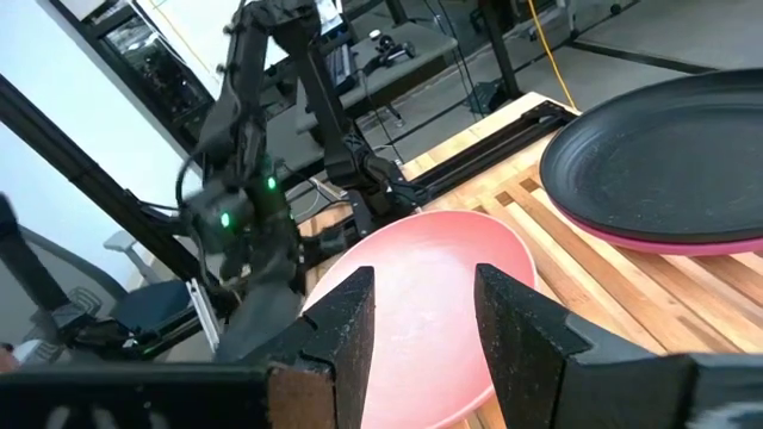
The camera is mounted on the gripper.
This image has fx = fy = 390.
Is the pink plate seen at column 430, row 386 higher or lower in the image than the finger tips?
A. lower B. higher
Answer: A
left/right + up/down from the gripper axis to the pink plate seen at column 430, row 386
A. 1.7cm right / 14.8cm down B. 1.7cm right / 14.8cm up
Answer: A
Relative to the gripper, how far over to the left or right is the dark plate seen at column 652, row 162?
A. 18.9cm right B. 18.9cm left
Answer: A
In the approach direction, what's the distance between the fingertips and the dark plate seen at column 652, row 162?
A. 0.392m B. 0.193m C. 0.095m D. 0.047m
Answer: B
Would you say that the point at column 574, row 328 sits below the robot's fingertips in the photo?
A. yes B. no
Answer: A
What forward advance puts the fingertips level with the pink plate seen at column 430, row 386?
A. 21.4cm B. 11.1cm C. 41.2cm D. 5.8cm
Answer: B
